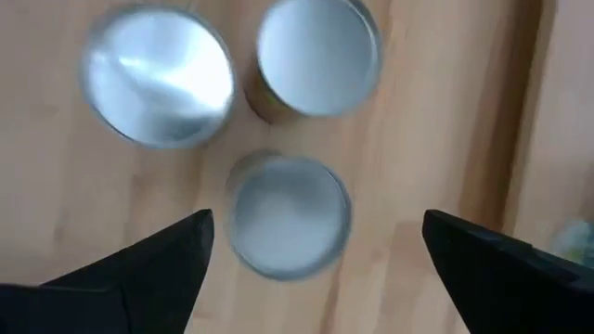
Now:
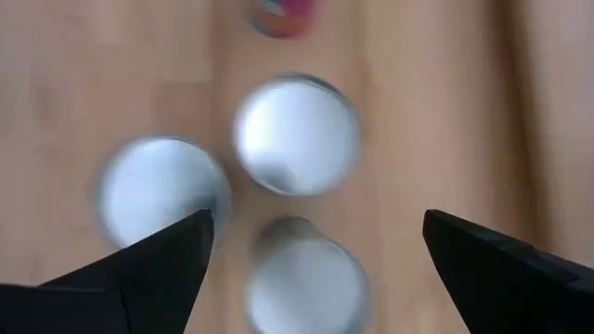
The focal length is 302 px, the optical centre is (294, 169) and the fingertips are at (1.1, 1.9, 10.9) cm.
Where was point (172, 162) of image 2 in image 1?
[181, 46]
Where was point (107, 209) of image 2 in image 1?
[95, 81]
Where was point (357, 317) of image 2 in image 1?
[322, 258]
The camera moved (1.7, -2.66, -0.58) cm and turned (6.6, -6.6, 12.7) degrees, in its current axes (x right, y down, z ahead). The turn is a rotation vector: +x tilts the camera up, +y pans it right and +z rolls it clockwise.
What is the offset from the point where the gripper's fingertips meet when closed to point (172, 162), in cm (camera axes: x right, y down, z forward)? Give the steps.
Same point in image 1: (181, 46)
Lens distortion: small
Corrected for the turn = (181, 46) rotated by (-6.6, 6.6, -12.7) degrees = (203, 110)
Disparity in y = 110 - 162 = -52 px
Pixels from centre = 110 - 169 = -59 px
Depth = (focal length * move down - pixels from centre * move ahead) / disparity = (302 * (-2.66) - (-59) * (-0.58)) / (-52) = (-803.32 - 34.22) / (-52) = -837.54 / (-52) = 16.1 cm
Right of the camera = (x - centre x) * depth / focal length = (172 - 294) * 16.1 / 302 = -6.5 cm
Down from the camera = (y - centre y) * depth / focal length = (162 - 169) * 16.1 / 302 = -0.4 cm
From the fingertips = (right, down, depth) - fingertips = (-6.5, -0.4, 16.1) - (1.1, 1.9, 10.9) = (-7.6, -2.3, 5.2) cm
Would closing now pinch that exact spot? no
